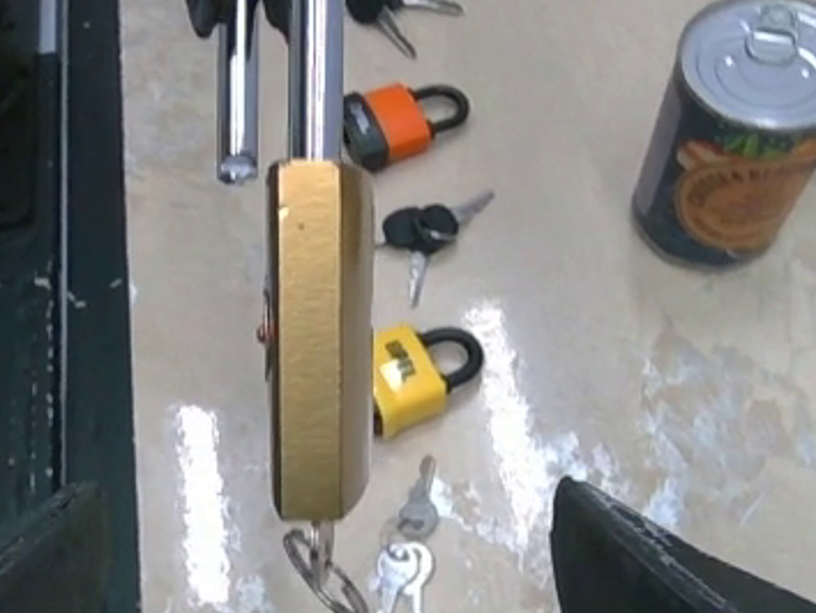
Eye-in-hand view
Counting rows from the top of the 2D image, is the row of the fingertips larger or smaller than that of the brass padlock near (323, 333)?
larger
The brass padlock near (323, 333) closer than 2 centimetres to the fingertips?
no
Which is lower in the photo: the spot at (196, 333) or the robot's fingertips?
the robot's fingertips
